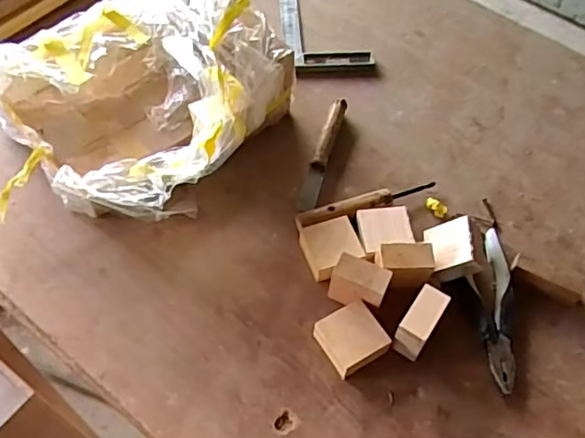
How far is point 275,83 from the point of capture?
74.1cm

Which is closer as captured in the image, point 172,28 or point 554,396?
point 554,396

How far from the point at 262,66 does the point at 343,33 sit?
253 mm

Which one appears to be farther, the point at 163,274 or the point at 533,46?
the point at 533,46

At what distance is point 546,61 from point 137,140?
0.599 metres

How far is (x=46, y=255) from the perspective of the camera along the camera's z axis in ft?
2.287

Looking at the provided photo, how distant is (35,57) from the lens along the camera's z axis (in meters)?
0.752

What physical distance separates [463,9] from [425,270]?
1.589ft

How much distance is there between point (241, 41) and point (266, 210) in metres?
0.210

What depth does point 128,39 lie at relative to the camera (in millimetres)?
754

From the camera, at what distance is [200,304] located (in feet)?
2.211

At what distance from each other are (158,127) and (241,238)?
6.77 inches

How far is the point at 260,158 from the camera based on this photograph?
2.635ft

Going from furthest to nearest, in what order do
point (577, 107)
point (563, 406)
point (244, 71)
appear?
point (577, 107), point (244, 71), point (563, 406)

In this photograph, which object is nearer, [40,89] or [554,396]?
[554,396]

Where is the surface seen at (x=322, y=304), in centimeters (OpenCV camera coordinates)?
(3.4, 9.7, 67.8)

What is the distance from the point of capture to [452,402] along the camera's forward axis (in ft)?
2.053

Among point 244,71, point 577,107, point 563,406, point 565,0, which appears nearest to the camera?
point 563,406

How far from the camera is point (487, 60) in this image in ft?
2.893

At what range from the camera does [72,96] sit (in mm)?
754

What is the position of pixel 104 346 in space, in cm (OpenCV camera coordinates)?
(-20.3, 13.7, 64.0)

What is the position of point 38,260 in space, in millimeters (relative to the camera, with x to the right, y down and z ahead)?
(-296, 49, 691)

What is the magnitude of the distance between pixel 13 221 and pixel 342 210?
0.399 m
